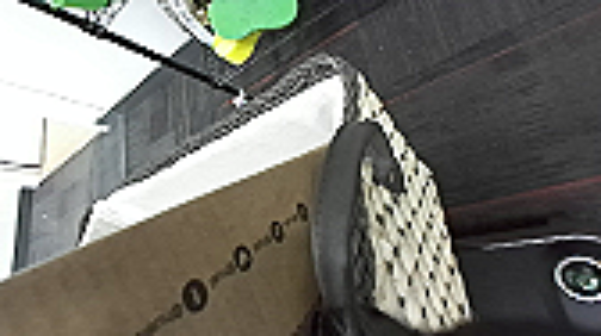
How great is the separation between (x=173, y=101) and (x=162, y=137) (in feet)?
0.619

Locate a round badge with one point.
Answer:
(577, 277)

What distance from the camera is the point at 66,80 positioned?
4.936 ft

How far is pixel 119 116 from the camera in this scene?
6.115 feet

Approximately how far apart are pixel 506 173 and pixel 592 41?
0.304 meters

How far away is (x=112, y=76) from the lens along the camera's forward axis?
154.6 cm

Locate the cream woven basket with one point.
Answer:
(406, 234)

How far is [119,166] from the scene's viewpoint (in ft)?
5.978

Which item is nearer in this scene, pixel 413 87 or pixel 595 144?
pixel 595 144

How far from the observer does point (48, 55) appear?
135.0 cm

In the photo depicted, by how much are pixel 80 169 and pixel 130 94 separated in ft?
2.910

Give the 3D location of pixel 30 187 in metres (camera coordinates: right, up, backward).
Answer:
(-2.306, -0.149, -2.733)

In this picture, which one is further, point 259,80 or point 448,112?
point 259,80

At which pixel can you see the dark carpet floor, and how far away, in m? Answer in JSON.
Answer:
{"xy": [502, 109], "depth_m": 0.705}

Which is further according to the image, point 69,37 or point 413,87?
point 69,37

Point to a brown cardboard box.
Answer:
(198, 269)

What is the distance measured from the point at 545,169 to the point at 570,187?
0.053 metres

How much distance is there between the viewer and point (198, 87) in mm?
1453

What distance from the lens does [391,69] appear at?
0.884 meters

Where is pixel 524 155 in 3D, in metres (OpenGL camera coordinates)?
(0.502, 0.033, -0.671)

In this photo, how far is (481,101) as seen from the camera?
0.734 metres
